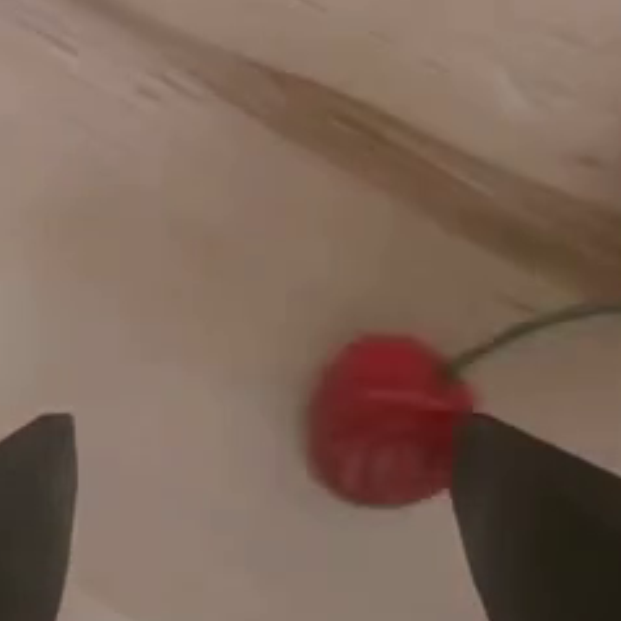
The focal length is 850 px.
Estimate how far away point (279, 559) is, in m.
0.14
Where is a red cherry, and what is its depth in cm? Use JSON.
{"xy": [391, 406], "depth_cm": 12.3}
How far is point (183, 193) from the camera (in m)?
0.13
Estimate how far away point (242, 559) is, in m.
0.14
